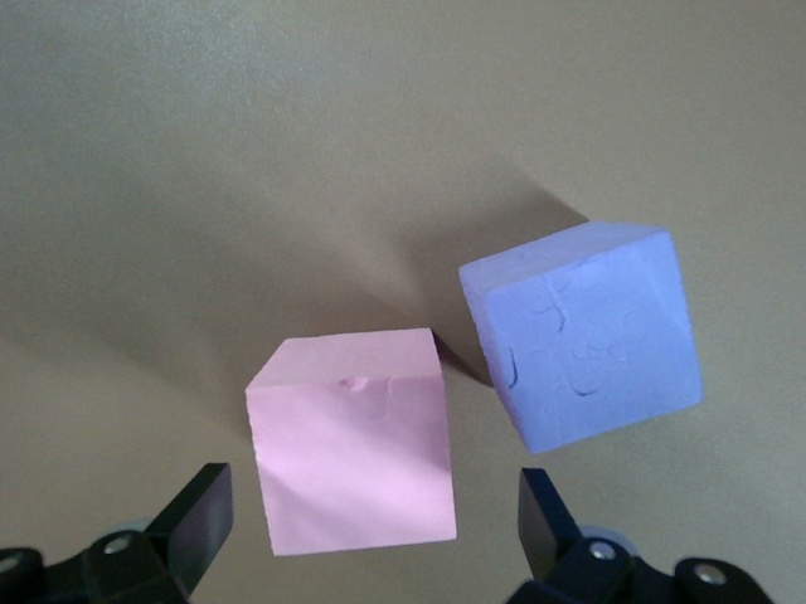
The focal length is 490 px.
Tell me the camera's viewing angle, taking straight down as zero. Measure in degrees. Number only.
11
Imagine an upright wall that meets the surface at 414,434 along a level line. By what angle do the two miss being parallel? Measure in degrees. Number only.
88
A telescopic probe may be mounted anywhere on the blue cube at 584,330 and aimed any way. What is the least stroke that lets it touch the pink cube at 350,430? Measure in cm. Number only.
1.5
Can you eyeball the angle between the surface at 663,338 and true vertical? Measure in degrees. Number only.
88
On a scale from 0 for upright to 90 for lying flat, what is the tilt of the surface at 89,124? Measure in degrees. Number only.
90
